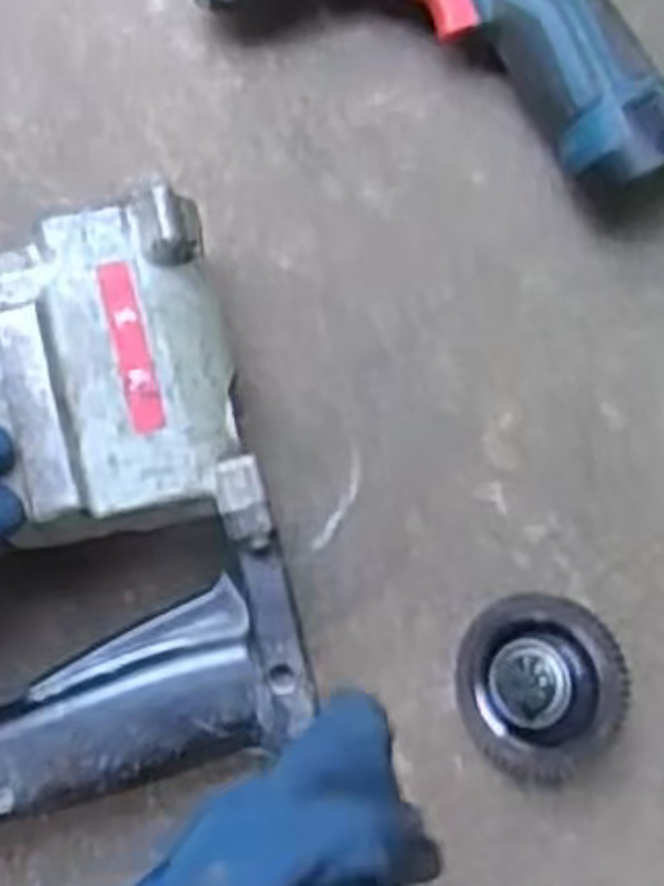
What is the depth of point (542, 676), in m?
0.476
